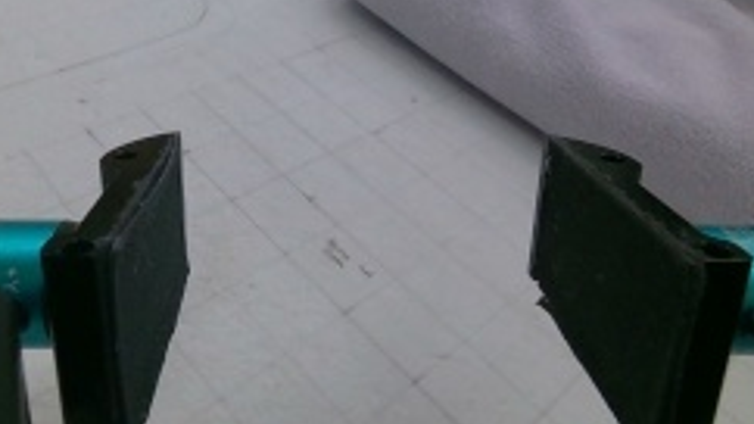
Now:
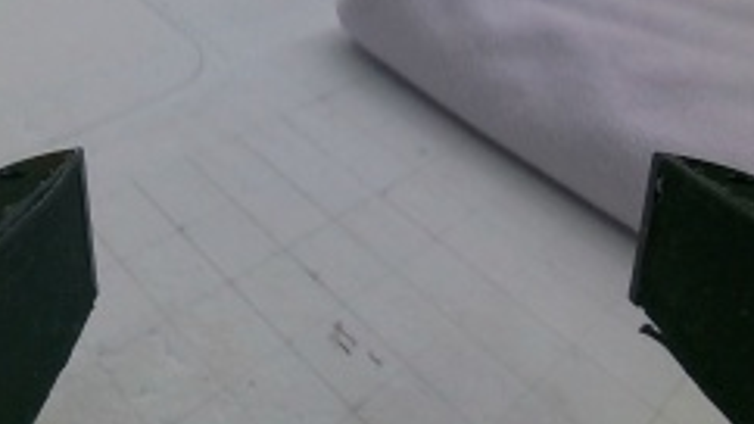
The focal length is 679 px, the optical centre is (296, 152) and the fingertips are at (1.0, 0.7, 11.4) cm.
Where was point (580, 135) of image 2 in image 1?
[561, 81]
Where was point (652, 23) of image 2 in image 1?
out of view
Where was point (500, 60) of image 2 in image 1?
[489, 11]
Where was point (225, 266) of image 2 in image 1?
[227, 186]
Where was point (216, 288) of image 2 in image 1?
[218, 204]
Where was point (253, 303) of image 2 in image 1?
[253, 219]
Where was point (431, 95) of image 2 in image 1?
[423, 47]
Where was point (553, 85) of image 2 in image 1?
[538, 37]
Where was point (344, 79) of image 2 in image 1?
[341, 32]
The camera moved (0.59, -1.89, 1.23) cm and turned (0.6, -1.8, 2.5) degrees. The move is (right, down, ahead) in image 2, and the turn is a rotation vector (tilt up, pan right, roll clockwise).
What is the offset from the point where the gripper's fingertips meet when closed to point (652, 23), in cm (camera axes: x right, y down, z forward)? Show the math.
In image 1: out of view, so can't triangulate
Estimated depth ≈ 24.6 cm
Right of the camera = (x - centre x) × depth / focal length = (652 - 296) × 24.6 / 679 = 12.9 cm
Down from the camera = (y - centre y) × depth / focal length = (23 - 152) × 24.6 / 679 = -4.7 cm
Offset = (right, down, depth) - fingertips = (12.9, -4.7, 24.6) - (1.0, 0.7, 11.4) = (11.9, -5.4, 13.2) cm
Is that point where the fingertips would close? no
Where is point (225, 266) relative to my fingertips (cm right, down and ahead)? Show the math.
In image 1: (227, 186)
Lens distortion: small
Without the rotation = (227, 186) rotated by (-0.6, 1.8, -2.5) degrees = (250, 196)
Shift in y = 196 - 266 = -70 px
Pixels from centre = 196 - 152 = 44 px
Depth = (focal length × move down - pixels from centre × move ahead) / shift = (679 × (-1.89) - 44 × 1.23) / (-70) = (-1283.31 - 54.12) / (-70) = -1337.43 / (-70) = 19.1 cm
Right of the camera = (x - centre x) × depth / focal length = (225 - 296) × 19.1 / 679 = -2.0 cm
Down from the camera = (y - centre y) × depth / focal length = (266 - 152) × 19.1 / 679 = 3.2 cm
Offset = (right, down, depth) - fingertips = (-2.0, 3.2, 19.1) - (1.0, 0.7, 11.4) = (-3.0, 2.5, 7.7) cm
Is that point where the fingertips would close? no
